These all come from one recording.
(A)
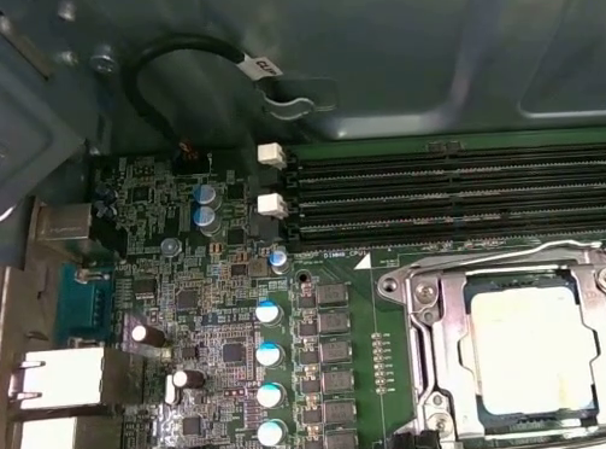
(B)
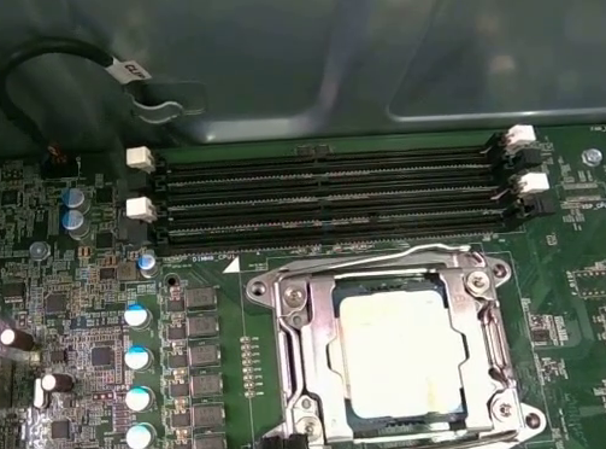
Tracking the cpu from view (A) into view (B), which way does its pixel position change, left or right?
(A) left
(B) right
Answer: A
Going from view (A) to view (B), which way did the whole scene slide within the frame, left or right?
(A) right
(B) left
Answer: B
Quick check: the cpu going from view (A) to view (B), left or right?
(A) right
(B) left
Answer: B
